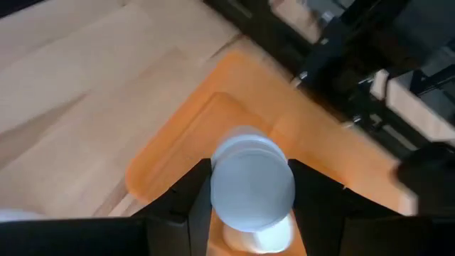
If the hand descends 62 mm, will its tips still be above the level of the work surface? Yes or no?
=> Yes.
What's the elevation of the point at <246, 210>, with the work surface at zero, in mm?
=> 150 mm.
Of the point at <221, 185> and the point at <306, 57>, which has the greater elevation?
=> The point at <221, 185>.
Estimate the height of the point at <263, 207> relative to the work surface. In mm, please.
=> 154 mm.
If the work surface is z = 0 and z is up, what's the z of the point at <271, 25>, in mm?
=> 24 mm.
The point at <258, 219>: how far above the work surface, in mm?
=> 151 mm.
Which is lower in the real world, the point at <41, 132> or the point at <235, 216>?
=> The point at <41, 132>.
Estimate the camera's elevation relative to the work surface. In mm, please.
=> 244 mm.
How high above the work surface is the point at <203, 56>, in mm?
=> 0 mm.
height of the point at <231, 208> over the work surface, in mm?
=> 149 mm.
